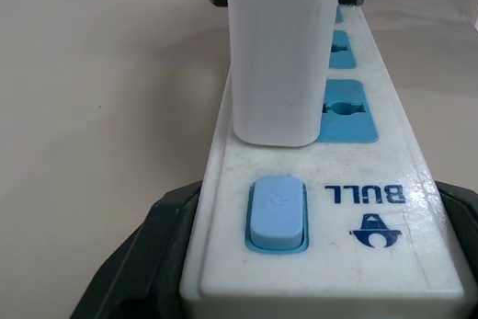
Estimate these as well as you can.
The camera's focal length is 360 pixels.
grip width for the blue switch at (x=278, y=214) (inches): 0.5
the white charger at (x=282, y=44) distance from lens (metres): 0.076
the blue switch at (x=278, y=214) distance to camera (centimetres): 7.5
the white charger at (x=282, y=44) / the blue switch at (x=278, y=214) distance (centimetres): 3.5
